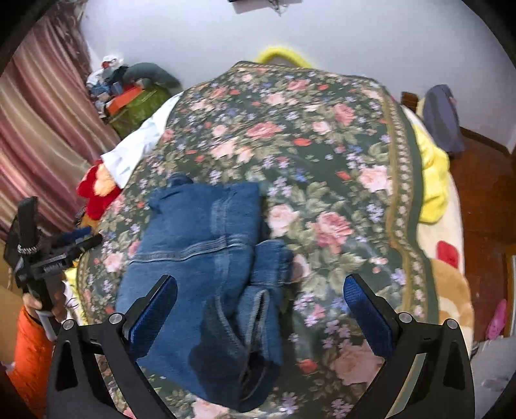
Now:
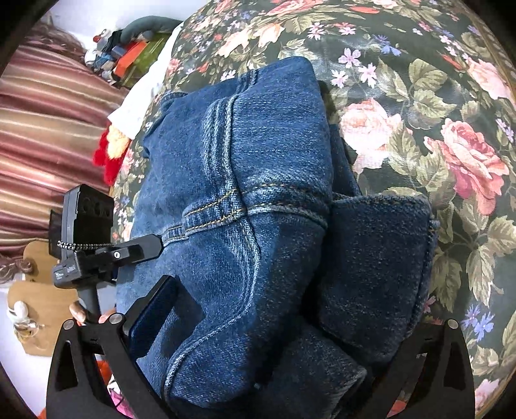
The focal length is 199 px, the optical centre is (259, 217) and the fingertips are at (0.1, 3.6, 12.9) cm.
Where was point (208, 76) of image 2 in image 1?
[201, 167]
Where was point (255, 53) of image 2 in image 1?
[234, 165]
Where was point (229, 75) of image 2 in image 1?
[216, 174]
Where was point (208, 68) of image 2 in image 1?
[202, 161]
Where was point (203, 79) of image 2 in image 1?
[197, 167]
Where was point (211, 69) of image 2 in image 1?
[204, 163]
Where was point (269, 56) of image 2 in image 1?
[241, 171]
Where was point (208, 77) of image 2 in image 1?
[201, 167]
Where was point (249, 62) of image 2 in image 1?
[230, 170]
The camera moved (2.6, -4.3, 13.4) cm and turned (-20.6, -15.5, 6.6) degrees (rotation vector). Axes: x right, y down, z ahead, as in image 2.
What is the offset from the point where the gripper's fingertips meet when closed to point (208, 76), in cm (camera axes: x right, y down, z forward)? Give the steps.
In image 1: (201, 167)
Lens distortion: too large to triangulate
Estimated depth ≈ 18.1 cm
Right of the camera ≈ -5.8 cm
Down from the camera ≈ -16.3 cm
From the fingertips = (right, down, depth) - fingertips = (-5.8, -16.3, 18.1) - (0.1, 3.6, 12.9) = (-5.9, -19.9, 5.2) cm
If I closed now, would that point be between the fingertips? no
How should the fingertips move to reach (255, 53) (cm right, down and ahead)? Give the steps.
In image 1: (234, 165)
Lens distortion: too large to triangulate
Estimated depth ≈ 12.7 cm
Right of the camera ≈ -0.4 cm
Down from the camera ≈ -14.1 cm
From the fingertips = (right, down, depth) - fingertips = (-0.4, -14.1, 12.7) - (0.1, 3.6, 12.9) = (-0.5, -17.7, -0.2) cm
If I closed now, would that point be between the fingertips? no
